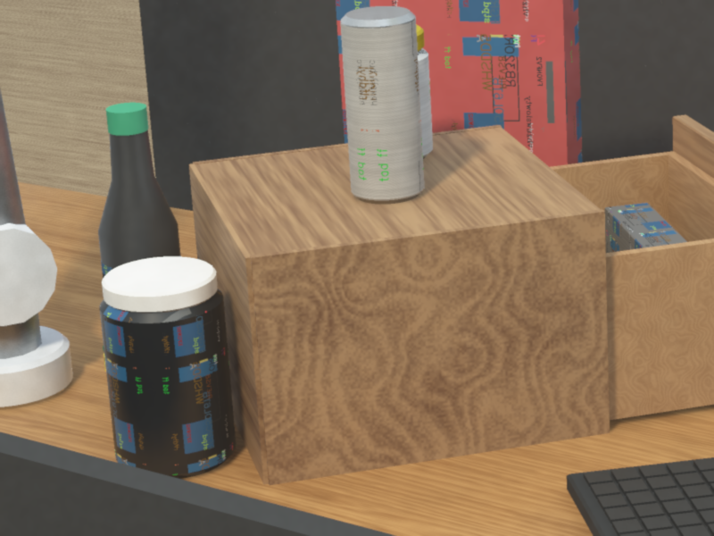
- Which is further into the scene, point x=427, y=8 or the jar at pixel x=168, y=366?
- point x=427, y=8
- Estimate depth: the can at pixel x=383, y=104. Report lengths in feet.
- about 4.8 ft
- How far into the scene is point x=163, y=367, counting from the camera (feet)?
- about 4.7 ft
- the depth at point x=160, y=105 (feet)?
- about 7.9 ft
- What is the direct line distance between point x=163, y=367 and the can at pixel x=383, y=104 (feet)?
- about 0.8 ft
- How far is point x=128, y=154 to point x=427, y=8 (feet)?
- about 1.0 ft
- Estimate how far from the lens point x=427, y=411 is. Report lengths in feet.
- about 4.8 ft
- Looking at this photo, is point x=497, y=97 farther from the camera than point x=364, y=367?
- yep
